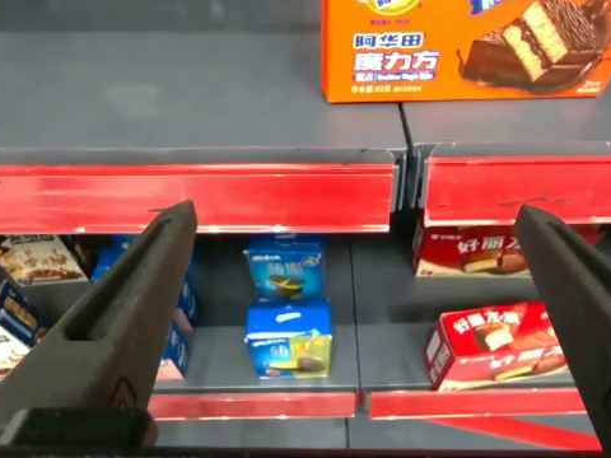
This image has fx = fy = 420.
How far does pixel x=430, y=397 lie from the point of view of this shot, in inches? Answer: 21.1
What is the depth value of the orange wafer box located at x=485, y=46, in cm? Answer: 22.9
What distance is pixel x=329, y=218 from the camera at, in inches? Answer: 9.6
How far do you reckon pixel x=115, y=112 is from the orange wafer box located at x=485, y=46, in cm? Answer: 22.4
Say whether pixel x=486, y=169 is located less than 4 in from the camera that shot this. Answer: No
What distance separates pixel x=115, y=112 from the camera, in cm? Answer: 26.2
